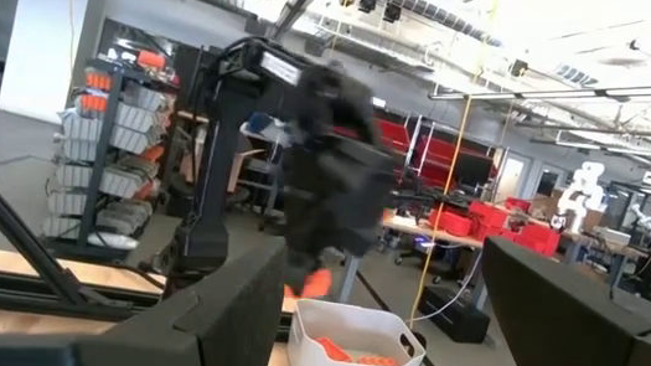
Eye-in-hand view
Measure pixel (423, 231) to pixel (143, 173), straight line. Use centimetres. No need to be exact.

187 centimetres or so.

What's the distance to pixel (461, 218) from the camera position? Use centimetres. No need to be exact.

The depth is 275 centimetres.

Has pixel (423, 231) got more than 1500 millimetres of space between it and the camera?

yes

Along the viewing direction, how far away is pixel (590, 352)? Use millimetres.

Close to 63 millimetres.

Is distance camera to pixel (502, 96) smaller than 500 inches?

yes

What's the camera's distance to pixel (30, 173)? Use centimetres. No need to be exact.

It's roughly 361 centimetres from the lens.

